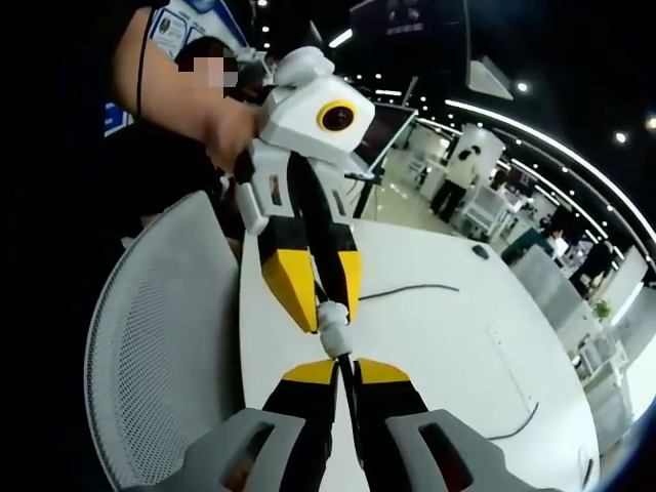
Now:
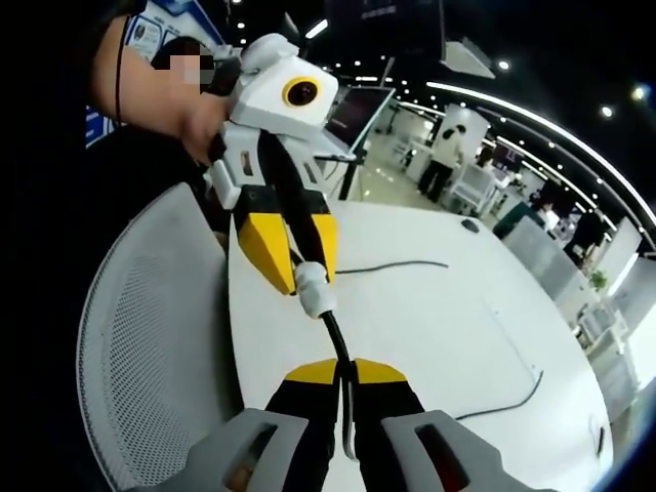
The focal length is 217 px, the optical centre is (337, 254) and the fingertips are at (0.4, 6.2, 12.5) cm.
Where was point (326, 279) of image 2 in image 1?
[347, 319]
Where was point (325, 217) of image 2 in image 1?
[351, 254]
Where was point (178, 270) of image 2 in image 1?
[191, 277]
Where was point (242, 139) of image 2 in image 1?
[271, 161]
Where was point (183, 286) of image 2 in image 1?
[195, 293]
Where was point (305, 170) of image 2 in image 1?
[334, 199]
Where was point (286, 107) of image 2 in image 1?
[320, 130]
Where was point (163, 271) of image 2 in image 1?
[175, 275]
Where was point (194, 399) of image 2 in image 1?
[198, 400]
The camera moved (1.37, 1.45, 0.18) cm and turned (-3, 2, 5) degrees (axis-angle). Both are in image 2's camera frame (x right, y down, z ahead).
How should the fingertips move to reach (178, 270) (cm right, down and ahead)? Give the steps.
Same point in image 1: (191, 277)
Lens distortion: too large to triangulate
Depth ≈ 23.6 cm
Right of the camera ≈ -21.6 cm
Down from the camera ≈ 2.1 cm
Offset = (right, down, depth) - fingertips = (-21.6, 2.1, 23.6) - (0.4, 6.2, 12.5) = (-22.0, -4.1, 11.1) cm
Between the fingers? no
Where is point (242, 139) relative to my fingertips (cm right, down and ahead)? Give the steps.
Same point in image 1: (271, 161)
Lens distortion: too large to triangulate
Depth ≈ 13.5 cm
Right of the camera ≈ -7.2 cm
Down from the camera ≈ -8.6 cm
Offset = (right, down, depth) - fingertips = (-7.2, -8.6, 13.5) - (0.4, 6.2, 12.5) = (-7.6, -14.8, 1.0) cm
Between the fingers? no
